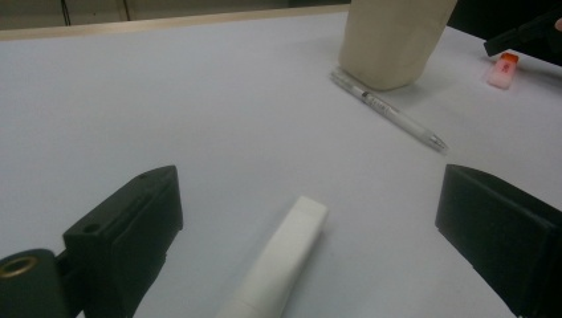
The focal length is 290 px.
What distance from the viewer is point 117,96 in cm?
25.7

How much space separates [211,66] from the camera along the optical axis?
0.316m

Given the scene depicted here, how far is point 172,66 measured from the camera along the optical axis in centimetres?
30.7

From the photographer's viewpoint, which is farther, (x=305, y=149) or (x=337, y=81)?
(x=337, y=81)

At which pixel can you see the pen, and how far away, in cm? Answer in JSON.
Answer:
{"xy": [387, 109], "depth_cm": 28.0}

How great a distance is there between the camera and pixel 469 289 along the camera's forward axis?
0.161 meters

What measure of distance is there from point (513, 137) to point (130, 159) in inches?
13.86

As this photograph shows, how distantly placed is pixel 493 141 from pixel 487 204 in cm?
25.8

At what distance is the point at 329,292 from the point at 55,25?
147.5 centimetres

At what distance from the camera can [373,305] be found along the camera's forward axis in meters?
0.148

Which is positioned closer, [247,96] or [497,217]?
[497,217]

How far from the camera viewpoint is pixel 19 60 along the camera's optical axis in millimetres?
278

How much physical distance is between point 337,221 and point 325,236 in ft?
0.047

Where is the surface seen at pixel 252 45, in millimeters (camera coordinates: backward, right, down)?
(-373, -38, -148)

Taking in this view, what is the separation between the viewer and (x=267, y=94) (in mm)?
289

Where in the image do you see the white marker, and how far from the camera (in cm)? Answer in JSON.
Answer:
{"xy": [282, 260], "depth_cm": 13.7}

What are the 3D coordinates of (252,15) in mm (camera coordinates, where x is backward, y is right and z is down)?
(-530, -54, -267)

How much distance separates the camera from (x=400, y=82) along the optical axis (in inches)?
12.54

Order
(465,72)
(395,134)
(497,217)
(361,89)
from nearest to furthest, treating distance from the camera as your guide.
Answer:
1. (497,217)
2. (395,134)
3. (361,89)
4. (465,72)
